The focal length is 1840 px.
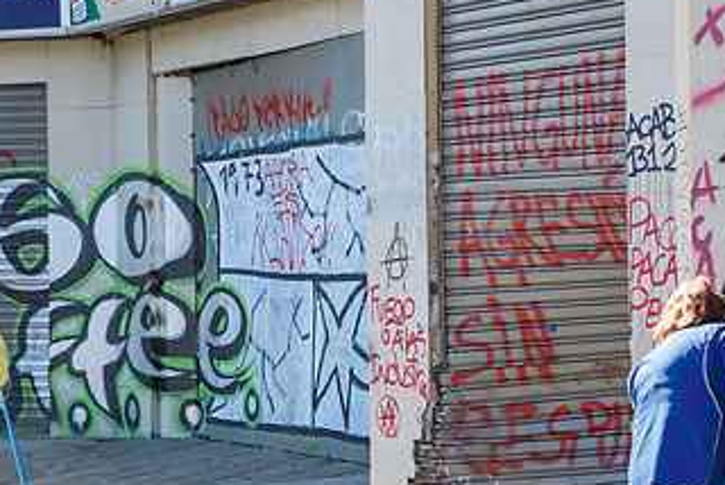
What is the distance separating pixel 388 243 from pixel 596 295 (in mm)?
1258

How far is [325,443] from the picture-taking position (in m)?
13.8

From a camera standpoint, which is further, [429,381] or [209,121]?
[209,121]

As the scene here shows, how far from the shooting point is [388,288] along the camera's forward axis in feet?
31.9

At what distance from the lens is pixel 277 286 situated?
1453cm

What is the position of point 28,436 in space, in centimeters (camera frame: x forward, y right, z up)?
(1639, -298, -173)

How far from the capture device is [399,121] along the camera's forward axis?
9.65m

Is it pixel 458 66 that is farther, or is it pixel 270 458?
pixel 270 458

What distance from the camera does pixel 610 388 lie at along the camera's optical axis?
9053 mm

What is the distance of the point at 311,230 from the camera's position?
1405 centimetres

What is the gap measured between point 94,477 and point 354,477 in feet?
8.96

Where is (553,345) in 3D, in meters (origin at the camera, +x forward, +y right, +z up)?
(9.12, 0.95, -0.51)

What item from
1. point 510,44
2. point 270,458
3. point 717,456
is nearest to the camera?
point 717,456

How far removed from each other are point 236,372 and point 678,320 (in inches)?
352

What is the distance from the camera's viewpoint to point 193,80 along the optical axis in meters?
15.7

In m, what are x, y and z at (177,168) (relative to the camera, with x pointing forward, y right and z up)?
(15.79, -1.58, 0.63)

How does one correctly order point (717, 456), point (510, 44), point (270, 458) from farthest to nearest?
1. point (270, 458)
2. point (510, 44)
3. point (717, 456)

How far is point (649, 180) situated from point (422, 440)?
72.1 inches

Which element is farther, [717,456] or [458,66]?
[458,66]

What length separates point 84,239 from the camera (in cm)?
1629

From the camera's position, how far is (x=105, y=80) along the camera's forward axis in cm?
1637

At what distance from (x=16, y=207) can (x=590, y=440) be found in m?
8.66

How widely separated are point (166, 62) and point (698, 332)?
32.7ft
